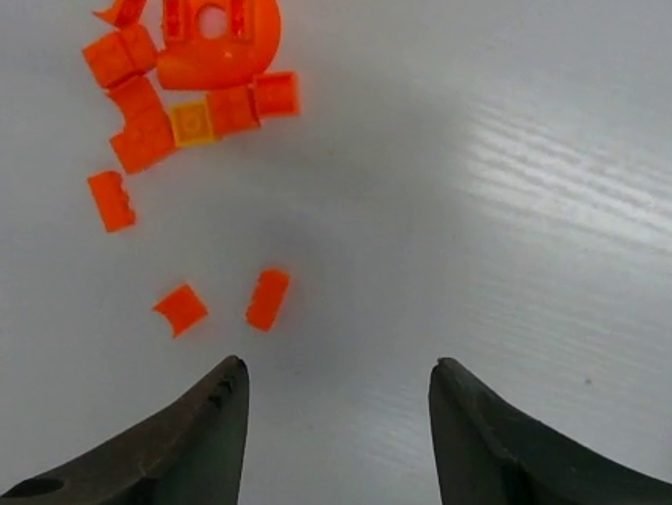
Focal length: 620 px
please estimate depth for the point at (91, 176)
a. 0.455 metres
b. 0.259 metres
c. 0.799 metres
-> b
please estimate depth for the point at (412, 14)
a. 0.115 metres
b. 0.233 metres
c. 0.057 metres
-> b
please estimate depth for the point at (605, 303)
a. 0.239 metres
b. 0.440 metres
-> a
please estimate depth for the point at (556, 339)
a. 0.157 metres
b. 0.243 metres
c. 0.101 metres
-> b
please estimate depth for the point at (461, 110)
a. 0.397 metres
b. 0.236 metres
c. 0.668 metres
d. 1.126 metres
-> b
